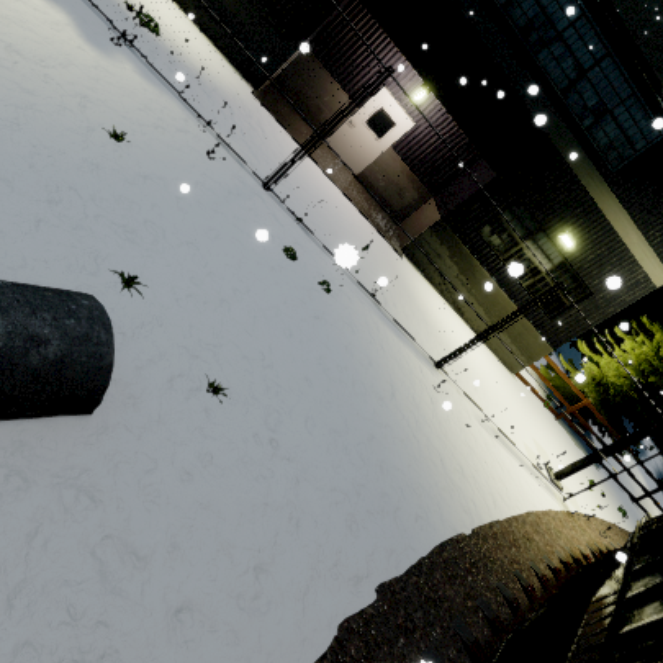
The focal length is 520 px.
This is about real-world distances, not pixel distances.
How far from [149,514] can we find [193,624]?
800 millimetres

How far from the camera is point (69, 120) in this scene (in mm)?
6033

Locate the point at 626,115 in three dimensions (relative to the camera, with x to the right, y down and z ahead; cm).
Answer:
(772, -568, 1338)

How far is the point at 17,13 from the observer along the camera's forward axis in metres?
6.47

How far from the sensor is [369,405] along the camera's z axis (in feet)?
26.0

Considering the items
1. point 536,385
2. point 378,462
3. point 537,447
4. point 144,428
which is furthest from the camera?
point 536,385

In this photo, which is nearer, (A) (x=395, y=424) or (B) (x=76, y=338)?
(B) (x=76, y=338)

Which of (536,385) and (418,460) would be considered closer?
(418,460)

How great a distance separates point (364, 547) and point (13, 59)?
22.3 feet

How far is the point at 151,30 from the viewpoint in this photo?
9.75 meters

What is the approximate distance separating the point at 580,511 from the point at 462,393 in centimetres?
520

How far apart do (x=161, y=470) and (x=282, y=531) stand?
4.46 feet

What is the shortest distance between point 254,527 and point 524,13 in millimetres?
13281

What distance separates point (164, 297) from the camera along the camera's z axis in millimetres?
5544

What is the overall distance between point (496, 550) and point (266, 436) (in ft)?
15.8

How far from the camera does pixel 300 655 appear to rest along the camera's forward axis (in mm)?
4340

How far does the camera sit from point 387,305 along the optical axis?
11.5 meters

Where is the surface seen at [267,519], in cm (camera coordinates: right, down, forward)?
(-58, 170, 490)

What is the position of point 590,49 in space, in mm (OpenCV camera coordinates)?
(6455, -7046, 12623)

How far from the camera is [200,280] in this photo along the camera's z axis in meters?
6.27

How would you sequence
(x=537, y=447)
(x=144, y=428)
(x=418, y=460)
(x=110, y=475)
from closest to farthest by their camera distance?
1. (x=110, y=475)
2. (x=144, y=428)
3. (x=418, y=460)
4. (x=537, y=447)

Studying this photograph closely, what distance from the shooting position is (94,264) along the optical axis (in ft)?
16.4

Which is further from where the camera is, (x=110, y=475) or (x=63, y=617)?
(x=110, y=475)
